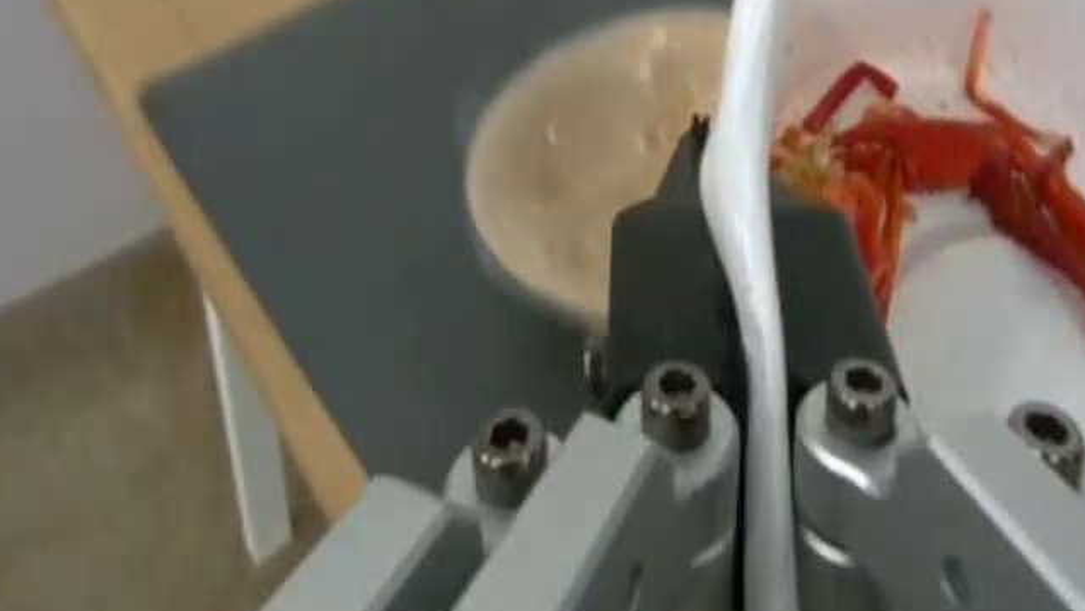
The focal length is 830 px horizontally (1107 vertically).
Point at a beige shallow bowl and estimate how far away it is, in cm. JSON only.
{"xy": [580, 132], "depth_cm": 44.0}
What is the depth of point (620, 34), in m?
0.452
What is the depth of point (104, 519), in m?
1.016
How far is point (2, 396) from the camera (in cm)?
107.7
